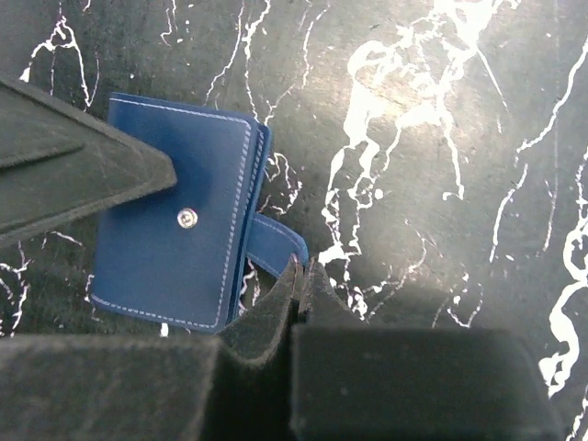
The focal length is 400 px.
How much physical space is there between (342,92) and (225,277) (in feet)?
0.347

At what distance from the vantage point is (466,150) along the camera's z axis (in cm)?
19.7

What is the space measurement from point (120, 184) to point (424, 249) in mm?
148

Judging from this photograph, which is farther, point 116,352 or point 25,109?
point 25,109

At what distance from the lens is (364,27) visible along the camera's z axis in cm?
19.1

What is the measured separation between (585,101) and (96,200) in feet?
0.747

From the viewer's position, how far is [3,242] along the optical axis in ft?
0.416

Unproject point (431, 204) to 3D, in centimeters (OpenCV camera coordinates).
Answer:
(7.2, -0.8, 20.3)

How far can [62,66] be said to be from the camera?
20.3 centimetres

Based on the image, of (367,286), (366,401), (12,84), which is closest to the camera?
(366,401)

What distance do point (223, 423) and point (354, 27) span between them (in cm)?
19.2

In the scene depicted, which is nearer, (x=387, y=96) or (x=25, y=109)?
(x=25, y=109)

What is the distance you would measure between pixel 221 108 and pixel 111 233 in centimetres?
8.0

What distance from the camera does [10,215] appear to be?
0.131m

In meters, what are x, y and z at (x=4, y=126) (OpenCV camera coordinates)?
(-0.089, -0.029, 0.129)

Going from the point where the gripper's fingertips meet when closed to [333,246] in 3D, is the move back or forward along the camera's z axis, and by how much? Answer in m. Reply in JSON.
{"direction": "forward", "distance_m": 0.062}

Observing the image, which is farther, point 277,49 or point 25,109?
point 277,49

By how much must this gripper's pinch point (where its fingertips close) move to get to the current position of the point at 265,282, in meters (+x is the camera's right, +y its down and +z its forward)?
(-0.019, 0.014, 0.067)

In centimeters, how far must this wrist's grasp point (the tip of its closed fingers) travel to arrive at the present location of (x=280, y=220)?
6.5

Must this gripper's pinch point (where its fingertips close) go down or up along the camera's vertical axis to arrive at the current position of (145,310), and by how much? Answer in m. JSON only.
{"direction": "down", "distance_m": 0.024}

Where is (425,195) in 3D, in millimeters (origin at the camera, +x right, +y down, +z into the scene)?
(69, -13, 203)

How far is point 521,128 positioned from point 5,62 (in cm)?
25.8

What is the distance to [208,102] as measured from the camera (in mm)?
202

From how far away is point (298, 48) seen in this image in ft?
0.638

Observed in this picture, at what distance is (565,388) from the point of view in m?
0.217

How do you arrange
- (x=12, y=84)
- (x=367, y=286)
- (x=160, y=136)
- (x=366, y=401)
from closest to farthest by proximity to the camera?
(x=366, y=401), (x=12, y=84), (x=160, y=136), (x=367, y=286)

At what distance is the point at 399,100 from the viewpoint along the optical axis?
195 millimetres
